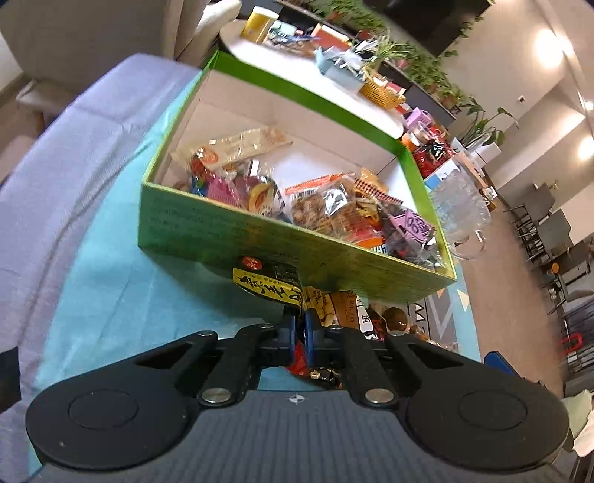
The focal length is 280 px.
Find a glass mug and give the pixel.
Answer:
(460, 211)

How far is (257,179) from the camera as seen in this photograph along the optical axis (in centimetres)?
22.0

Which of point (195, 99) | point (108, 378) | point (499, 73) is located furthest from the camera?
point (499, 73)

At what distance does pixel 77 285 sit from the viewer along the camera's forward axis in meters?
0.136

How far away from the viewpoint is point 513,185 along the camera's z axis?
3.123m

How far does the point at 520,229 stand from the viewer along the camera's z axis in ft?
10.911

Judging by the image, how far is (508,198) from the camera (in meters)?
3.340

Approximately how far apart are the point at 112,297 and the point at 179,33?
2.027ft

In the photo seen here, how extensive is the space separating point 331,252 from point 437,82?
274.2 cm

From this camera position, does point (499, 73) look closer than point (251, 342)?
No

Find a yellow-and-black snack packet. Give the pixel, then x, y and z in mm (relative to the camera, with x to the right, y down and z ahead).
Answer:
[265, 286], at (-17, 20, 149)

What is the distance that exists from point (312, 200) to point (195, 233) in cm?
10.8

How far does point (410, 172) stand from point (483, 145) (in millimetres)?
2997

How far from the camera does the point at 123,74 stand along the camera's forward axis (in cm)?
23.7

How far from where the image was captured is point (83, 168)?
0.170m

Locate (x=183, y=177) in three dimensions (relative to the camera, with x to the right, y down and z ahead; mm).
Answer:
(-82, -53, 186)

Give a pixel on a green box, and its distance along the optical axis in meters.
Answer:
(260,241), 0.167 meters

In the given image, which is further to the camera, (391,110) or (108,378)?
(391,110)

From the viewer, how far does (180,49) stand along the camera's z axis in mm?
517

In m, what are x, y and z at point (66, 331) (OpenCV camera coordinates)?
(-0.139, 0.050, 0.119)
